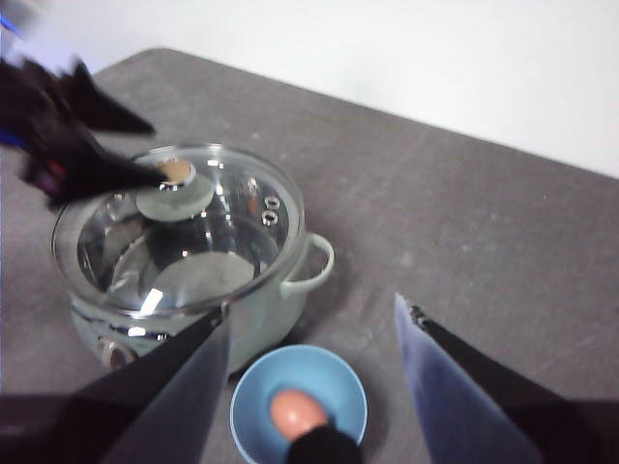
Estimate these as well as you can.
Looking at the picture, is the pot near [216, 241] to the right or to the left of the fingertips? -> left
Relative to the photo, should the pot near [216, 241] be pushed down or up so it arrives at the egg near [297, 413]? -> down
is the blue bowl near [308, 367] close enough for the fingertips if they can only reach 0.7 m? -> yes
